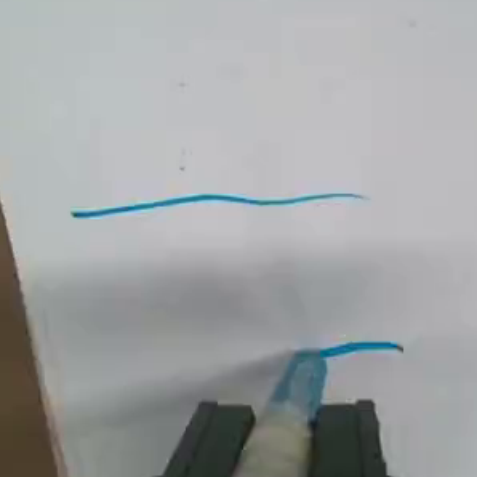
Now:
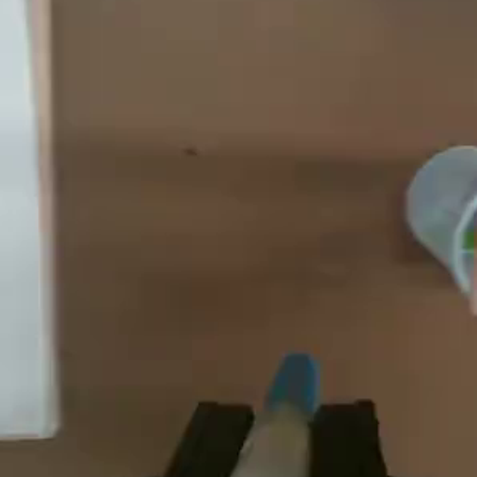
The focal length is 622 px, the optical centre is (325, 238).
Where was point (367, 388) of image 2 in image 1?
out of view
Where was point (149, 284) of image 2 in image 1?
out of view
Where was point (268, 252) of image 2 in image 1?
out of view
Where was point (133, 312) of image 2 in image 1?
out of view
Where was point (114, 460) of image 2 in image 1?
out of view
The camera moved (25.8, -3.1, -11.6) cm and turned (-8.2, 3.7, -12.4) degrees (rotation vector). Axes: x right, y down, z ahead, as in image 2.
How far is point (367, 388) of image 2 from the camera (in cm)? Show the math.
Same point in image 1: out of view, so can't triangulate
Depth ≈ 47.9 cm
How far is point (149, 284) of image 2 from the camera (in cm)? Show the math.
Same point in image 1: out of view, so can't triangulate
Depth ≈ 41.7 cm
